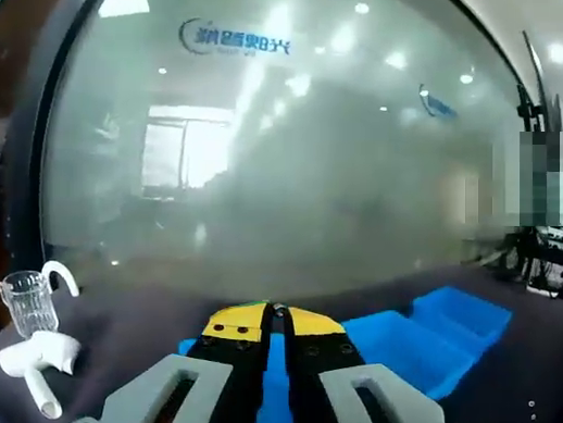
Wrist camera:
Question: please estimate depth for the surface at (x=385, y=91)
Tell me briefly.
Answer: About 481 mm from the camera.

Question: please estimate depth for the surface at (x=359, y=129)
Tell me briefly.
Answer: About 467 mm from the camera.

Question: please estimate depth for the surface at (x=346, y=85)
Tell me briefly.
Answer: About 446 mm from the camera.

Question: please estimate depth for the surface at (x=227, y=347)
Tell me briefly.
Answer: About 67 mm from the camera.

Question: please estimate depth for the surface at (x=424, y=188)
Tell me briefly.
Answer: About 553 mm from the camera.

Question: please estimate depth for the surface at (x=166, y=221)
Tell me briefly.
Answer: About 378 mm from the camera.

